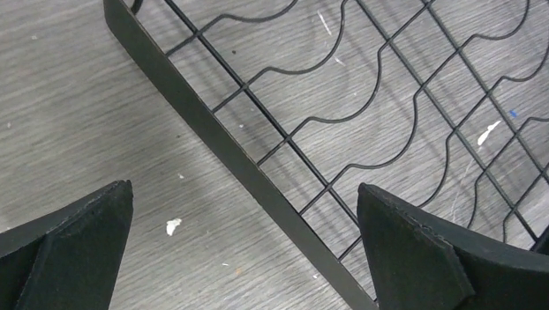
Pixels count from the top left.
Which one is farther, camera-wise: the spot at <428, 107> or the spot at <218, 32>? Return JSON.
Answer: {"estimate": "spot at <428, 107>"}
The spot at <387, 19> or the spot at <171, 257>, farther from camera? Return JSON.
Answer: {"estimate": "spot at <387, 19>"}
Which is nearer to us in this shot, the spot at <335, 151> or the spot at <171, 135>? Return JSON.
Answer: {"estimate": "spot at <171, 135>"}
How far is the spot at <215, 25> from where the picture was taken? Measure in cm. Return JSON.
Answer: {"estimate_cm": 21.5}
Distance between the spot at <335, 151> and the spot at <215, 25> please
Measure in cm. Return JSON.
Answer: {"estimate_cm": 10.6}
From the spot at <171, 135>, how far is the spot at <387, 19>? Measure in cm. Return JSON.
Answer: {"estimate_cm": 16.1}
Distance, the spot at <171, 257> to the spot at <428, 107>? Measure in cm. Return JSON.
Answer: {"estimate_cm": 19.5}
